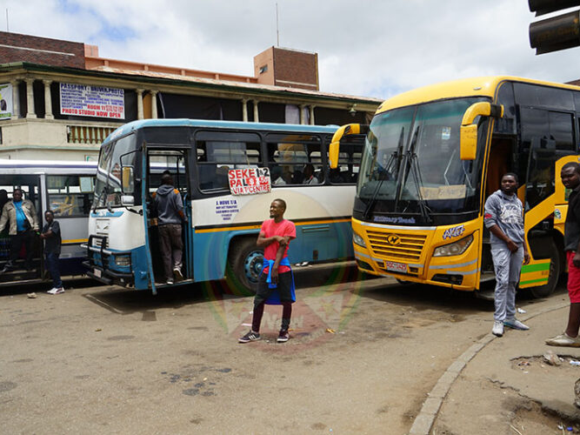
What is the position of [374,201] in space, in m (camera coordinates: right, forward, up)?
(1.37, 8.30, 0.26)

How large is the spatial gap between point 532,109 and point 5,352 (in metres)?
8.12

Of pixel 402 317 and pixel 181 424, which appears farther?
pixel 402 317

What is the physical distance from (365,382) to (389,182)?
399cm

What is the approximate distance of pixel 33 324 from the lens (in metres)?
7.39

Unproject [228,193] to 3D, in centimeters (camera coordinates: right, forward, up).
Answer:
(-108, 885, 42)

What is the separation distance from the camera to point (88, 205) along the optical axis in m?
11.1

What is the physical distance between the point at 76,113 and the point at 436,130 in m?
16.3

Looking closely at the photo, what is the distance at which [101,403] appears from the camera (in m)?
4.36

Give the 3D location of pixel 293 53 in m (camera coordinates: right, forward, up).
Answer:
(0.24, 36.01, 11.60)

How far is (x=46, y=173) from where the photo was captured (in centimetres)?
1064

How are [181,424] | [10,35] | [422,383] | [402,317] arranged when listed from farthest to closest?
[10,35] > [402,317] > [422,383] > [181,424]

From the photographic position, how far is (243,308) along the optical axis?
26.9 ft

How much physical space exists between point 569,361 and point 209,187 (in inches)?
229

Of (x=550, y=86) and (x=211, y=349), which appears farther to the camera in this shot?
(x=550, y=86)

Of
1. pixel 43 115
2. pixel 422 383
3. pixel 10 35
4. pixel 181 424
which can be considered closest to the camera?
pixel 181 424

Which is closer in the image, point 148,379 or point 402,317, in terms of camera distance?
point 148,379

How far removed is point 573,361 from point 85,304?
7428 mm

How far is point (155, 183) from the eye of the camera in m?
9.83

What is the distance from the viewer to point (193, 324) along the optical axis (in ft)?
23.8

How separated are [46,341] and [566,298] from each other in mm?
7873

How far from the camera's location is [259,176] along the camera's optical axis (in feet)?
30.2

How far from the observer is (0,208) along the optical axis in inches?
397
